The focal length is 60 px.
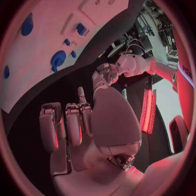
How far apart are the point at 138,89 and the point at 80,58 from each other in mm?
2509

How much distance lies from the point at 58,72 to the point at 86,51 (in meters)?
0.20

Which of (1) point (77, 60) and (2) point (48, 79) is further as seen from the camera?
(1) point (77, 60)

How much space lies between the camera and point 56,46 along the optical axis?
4.37 inches

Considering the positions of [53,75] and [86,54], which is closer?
[53,75]

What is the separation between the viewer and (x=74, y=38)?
0.457 ft

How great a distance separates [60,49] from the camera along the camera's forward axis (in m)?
0.13

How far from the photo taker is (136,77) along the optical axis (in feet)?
7.30

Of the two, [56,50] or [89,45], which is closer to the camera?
[56,50]

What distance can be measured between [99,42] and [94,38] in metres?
0.11

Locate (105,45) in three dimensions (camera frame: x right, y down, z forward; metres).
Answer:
(0.085, -0.397, 0.427)

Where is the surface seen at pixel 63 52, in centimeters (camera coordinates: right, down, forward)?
(-11.5, -12.7, 15.0)

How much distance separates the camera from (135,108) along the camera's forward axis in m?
1.62

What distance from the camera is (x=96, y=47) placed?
362mm

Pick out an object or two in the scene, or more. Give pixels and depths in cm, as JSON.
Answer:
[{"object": "gear", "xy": [58, 59], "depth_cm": 14.7}]

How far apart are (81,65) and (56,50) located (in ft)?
1.25

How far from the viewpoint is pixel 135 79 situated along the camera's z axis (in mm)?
2291

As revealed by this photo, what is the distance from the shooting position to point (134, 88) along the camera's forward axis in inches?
85.57
